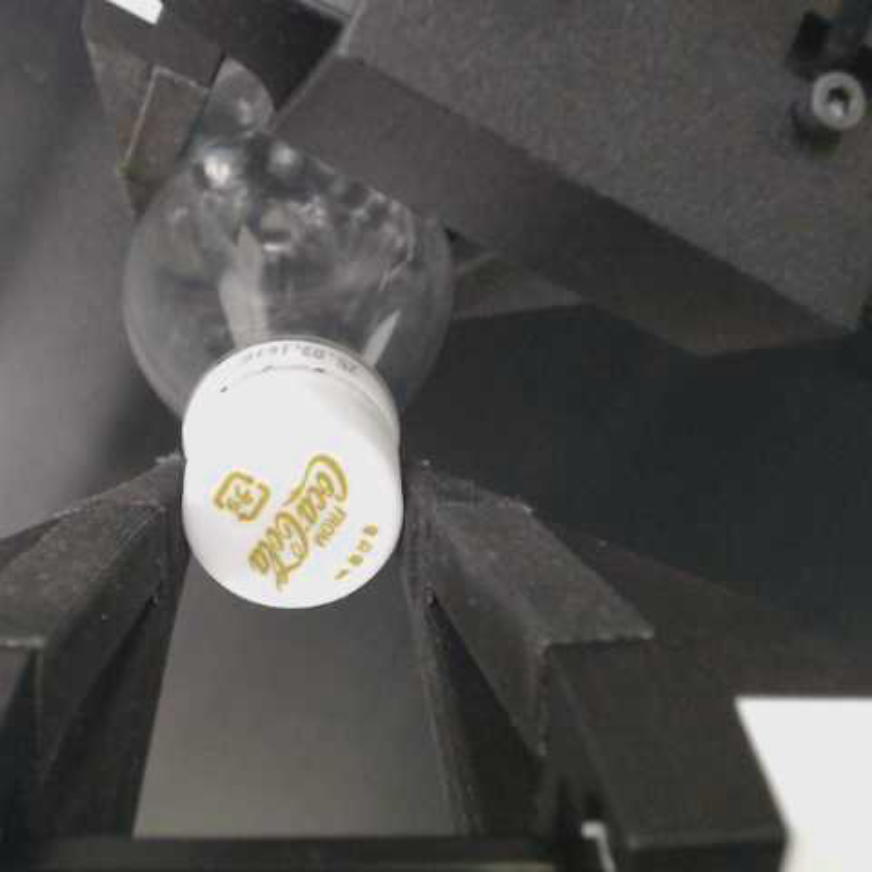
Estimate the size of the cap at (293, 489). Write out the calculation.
Physical size ~ 3.7 cm
Edges: (293, 340), (293, 607)
Apparent size = 607 - 340 = 267 px
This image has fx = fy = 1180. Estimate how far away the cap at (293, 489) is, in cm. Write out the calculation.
Distance = focal length * physical size / apparent size = 1180 * 3.7 / 267 = 16.4 cm
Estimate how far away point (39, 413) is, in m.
0.366
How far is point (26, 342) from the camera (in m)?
0.356
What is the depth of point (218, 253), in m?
0.206
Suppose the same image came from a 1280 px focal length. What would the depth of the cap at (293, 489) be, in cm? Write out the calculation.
Distance = focal length * physical size / apparent size = 1280 * 3.7 / 267 = 17.7 cm
